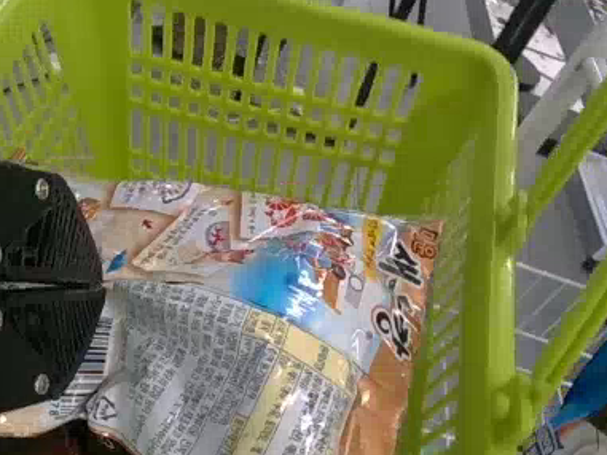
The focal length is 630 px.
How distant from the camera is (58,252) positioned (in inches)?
6.19

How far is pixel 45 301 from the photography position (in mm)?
153

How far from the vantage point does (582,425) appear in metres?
0.409

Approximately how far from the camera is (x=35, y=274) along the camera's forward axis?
149 mm

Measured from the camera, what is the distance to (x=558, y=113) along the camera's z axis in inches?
15.54

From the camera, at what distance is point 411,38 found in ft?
0.898

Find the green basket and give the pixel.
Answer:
(497, 145)

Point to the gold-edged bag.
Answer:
(258,334)
